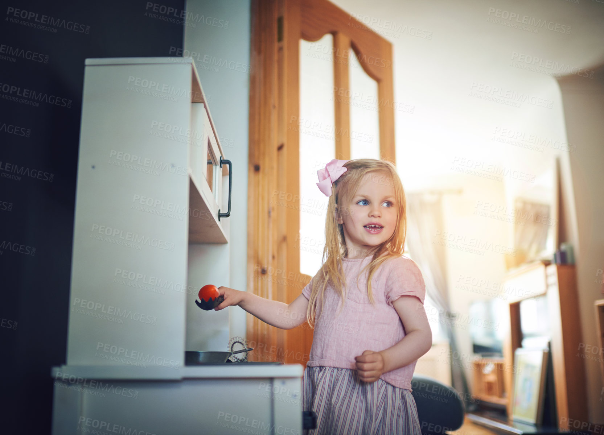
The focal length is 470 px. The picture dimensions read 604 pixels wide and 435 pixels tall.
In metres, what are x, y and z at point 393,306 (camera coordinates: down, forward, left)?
(0.24, 1.26, -0.24)

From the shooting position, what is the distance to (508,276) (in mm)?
4840

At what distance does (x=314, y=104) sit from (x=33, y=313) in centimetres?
152

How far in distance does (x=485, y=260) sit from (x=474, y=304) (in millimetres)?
609

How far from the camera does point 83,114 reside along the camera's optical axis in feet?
2.97

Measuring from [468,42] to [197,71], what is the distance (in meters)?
2.30

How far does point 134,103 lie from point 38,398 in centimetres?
66

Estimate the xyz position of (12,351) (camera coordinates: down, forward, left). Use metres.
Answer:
(0.27, 0.94, 0.58)

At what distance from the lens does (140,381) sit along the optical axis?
0.83 meters

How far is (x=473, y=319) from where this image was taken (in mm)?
5922

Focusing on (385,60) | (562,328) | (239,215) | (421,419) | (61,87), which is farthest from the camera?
(562,328)

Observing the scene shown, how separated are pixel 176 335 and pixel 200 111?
0.53 meters

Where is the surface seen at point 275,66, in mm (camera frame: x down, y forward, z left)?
(-627, 1961, 110)

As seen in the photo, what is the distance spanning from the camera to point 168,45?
1.92 meters

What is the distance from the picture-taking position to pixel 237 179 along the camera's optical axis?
1.88 meters

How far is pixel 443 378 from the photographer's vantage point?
588cm

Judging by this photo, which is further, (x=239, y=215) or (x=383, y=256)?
(x=239, y=215)

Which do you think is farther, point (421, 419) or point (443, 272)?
point (443, 272)

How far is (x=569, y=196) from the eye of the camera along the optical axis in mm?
3951

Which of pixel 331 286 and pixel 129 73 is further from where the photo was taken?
pixel 331 286

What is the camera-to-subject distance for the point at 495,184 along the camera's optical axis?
625 cm

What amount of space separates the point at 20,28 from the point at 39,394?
0.79 metres

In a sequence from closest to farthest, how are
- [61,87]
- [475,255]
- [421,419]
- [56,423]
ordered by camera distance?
1. [56,423]
2. [61,87]
3. [421,419]
4. [475,255]
